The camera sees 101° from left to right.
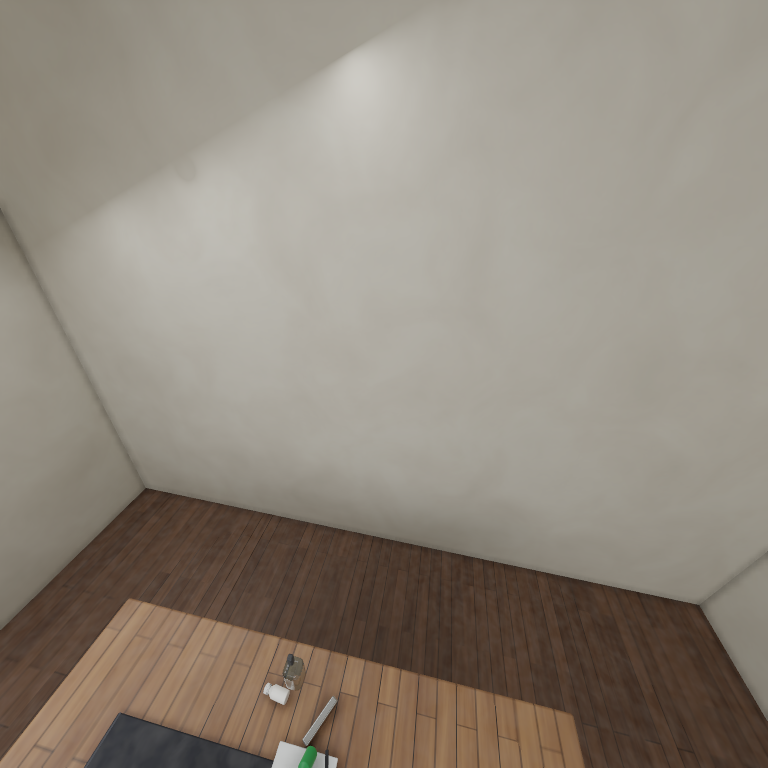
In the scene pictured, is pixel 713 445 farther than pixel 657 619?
No

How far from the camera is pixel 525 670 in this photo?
1448mm

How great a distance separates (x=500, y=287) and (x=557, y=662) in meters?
1.730

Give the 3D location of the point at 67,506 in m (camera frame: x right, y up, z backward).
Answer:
(-1.667, -0.645, -1.666)

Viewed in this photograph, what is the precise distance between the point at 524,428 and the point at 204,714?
52.44 inches

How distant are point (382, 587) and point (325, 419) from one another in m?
0.985

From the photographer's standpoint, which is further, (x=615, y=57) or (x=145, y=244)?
(x=145, y=244)

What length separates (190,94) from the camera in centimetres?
94.1

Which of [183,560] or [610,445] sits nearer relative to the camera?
[610,445]

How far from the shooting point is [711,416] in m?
1.163

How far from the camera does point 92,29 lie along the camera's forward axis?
0.903 m

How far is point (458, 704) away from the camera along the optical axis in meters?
0.816

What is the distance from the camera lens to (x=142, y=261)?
4.131 feet

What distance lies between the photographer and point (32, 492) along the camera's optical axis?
1501 mm

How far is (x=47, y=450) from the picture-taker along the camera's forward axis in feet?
5.043

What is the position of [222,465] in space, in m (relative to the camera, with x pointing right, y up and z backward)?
(-0.949, -0.479, -1.860)

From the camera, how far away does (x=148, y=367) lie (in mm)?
1556

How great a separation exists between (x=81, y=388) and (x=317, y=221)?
1.580m

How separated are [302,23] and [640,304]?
4.100 ft

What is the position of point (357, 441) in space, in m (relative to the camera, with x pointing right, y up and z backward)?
(-0.130, -0.283, -1.558)

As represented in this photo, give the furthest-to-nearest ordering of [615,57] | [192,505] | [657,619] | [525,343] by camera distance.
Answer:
1. [192,505]
2. [657,619]
3. [525,343]
4. [615,57]

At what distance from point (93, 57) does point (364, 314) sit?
1.088 meters

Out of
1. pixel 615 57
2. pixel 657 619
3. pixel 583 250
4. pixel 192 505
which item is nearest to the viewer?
pixel 615 57
